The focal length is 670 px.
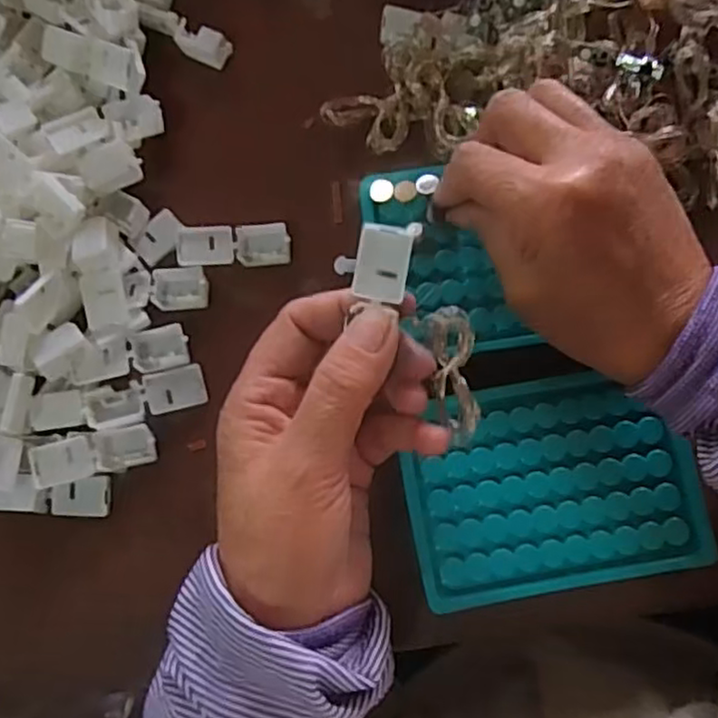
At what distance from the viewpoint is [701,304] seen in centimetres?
25.1

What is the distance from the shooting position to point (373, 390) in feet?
0.80

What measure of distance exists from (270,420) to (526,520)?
5.26 inches

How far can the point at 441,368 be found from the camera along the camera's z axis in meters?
0.28

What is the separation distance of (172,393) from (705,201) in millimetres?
283

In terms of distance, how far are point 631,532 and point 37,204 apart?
317mm

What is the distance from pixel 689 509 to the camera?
11.95 inches

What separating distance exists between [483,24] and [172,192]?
18.2 centimetres

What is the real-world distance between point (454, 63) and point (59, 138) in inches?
7.72

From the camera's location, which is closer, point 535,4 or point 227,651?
point 227,651

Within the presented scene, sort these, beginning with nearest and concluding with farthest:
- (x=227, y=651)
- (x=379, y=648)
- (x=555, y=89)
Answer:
(x=227, y=651) < (x=379, y=648) < (x=555, y=89)

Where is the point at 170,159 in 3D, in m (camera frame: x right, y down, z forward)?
(-0.101, -0.108, 0.367)

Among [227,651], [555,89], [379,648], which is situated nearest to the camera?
[227,651]

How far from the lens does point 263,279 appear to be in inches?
13.64

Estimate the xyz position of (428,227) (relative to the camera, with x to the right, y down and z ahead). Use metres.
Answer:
(0.034, -0.065, 0.331)

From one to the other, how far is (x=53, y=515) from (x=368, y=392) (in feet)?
0.59

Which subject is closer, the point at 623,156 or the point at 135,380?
the point at 623,156

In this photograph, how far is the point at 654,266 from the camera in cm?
24.9

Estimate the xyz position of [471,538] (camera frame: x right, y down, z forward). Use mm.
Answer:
(53, 84, 311)

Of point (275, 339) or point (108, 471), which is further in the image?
point (108, 471)

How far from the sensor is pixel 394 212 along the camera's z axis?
335 mm

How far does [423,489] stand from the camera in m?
0.31

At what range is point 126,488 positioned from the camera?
1.079 feet
